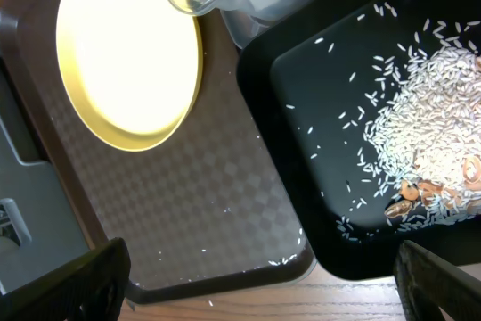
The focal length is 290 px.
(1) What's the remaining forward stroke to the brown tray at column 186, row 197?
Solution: 19.1 centimeters
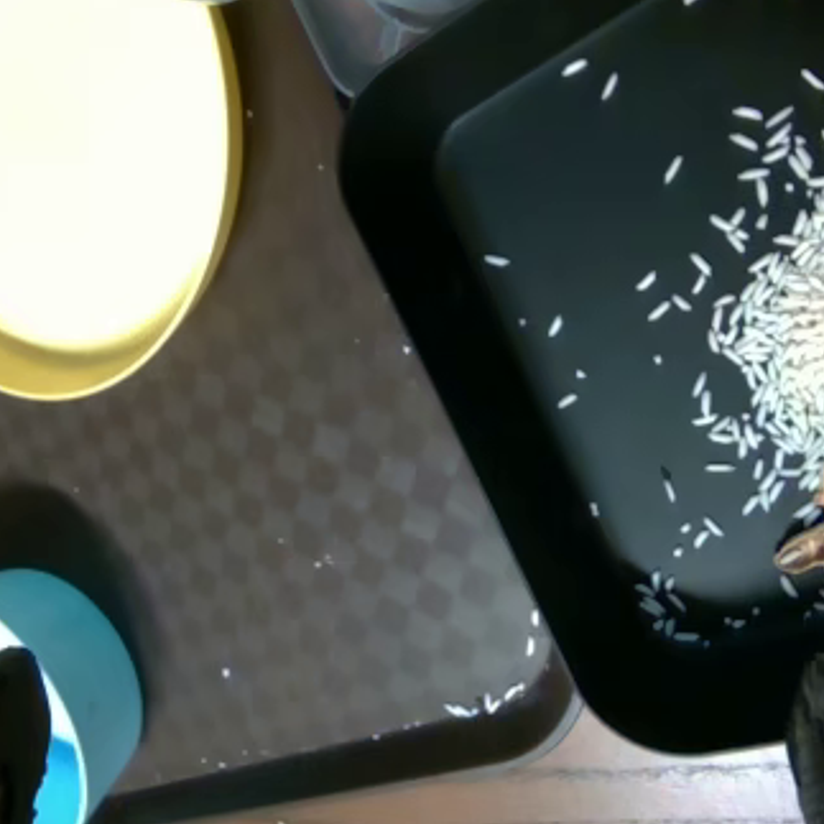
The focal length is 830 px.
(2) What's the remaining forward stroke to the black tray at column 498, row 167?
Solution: 16.8 centimeters
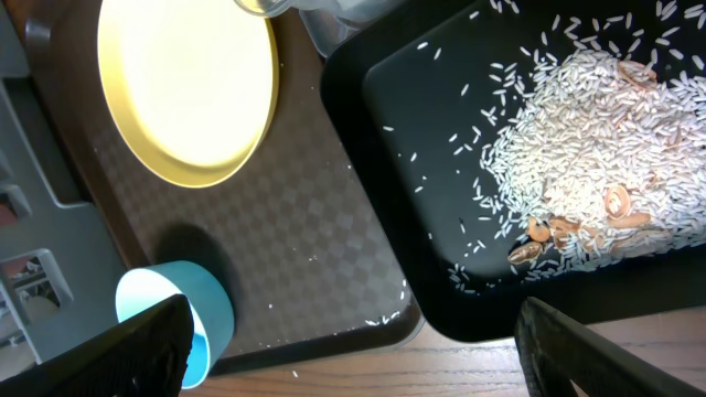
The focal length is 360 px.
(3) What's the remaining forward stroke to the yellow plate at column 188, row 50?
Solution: 24.1 centimeters
